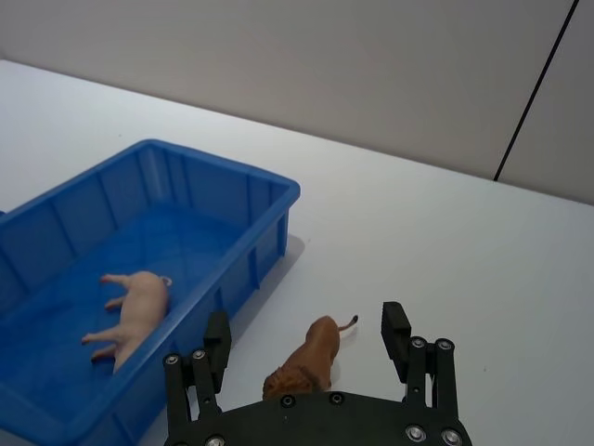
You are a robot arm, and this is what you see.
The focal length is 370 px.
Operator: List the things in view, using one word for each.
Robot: Bin, pig, lion, table, wall, gripper
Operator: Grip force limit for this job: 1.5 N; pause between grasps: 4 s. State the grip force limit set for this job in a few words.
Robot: 1.5 N
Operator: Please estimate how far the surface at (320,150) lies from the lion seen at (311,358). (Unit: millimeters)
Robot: approx. 358 mm
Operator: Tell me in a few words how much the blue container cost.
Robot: Can't tell from the photo.
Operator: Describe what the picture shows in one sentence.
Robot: A black gripper is over a toy lion on a white table, next to a blue plastic bin with a toy pig lying on its side in it.
